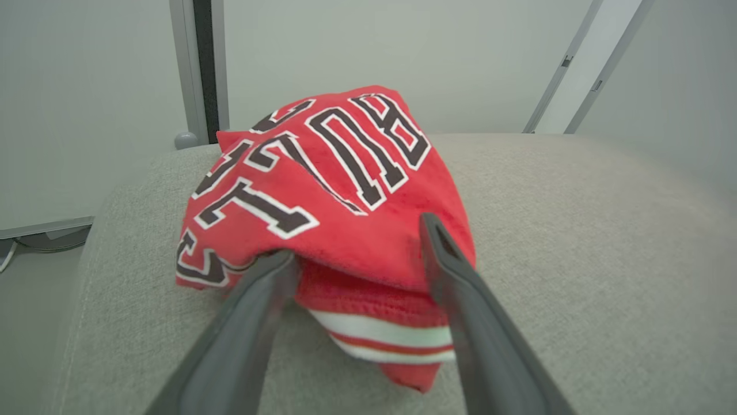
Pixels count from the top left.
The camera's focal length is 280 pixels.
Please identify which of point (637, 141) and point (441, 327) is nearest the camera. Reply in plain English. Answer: Point (441, 327) is nearer the lens.
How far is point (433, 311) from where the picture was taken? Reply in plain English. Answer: Its depth is about 10.3 centimeters.
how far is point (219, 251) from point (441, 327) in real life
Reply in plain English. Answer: They're about 8.5 centimeters apart.
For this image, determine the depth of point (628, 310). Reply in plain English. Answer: Estimated at 19.3 centimeters.
